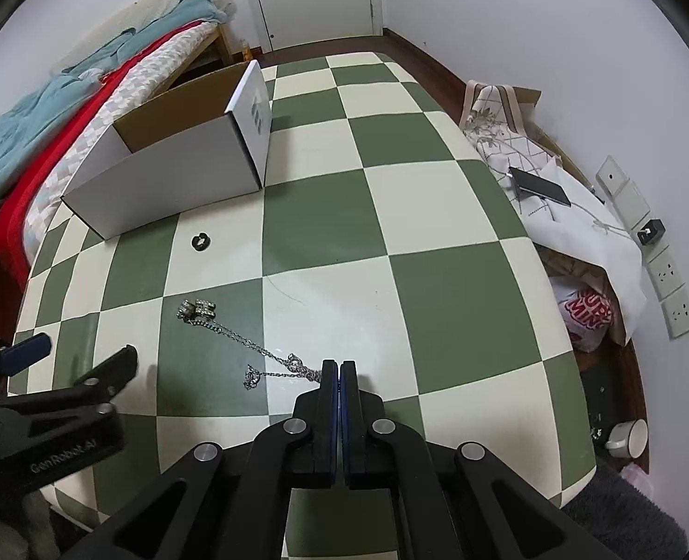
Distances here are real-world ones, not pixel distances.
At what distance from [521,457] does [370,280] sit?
12.6 cm

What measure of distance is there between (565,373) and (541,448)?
44mm

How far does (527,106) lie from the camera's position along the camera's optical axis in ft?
1.77

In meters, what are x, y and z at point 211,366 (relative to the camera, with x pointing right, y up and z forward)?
(-0.073, -0.047, 0.140)

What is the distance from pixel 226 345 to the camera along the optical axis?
14.5cm

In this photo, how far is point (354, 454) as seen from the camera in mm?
68

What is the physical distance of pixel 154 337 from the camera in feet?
0.49

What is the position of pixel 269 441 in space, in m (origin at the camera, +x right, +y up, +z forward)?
(-0.020, -0.044, 0.067)

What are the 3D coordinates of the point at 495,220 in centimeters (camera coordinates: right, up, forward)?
(10.0, 4.0, 16.8)

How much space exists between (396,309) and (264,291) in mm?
74

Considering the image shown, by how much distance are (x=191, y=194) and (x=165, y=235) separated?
0.04m

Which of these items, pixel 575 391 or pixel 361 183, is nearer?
pixel 575 391

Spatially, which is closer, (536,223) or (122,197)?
(122,197)

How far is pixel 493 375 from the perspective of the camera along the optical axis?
12.5 cm

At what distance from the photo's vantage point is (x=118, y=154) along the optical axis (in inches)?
8.33

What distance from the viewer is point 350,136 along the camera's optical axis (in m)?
0.22

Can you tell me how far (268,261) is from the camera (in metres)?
0.17

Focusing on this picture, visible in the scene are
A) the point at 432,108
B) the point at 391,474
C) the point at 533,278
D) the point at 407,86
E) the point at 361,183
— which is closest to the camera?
the point at 391,474

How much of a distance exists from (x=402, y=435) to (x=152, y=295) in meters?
0.18

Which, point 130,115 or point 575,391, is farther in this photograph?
point 130,115

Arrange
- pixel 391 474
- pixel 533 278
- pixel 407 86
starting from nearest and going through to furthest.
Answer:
1. pixel 391 474
2. pixel 533 278
3. pixel 407 86

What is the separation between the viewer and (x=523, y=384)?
0.12 metres

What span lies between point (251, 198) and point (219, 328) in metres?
0.10
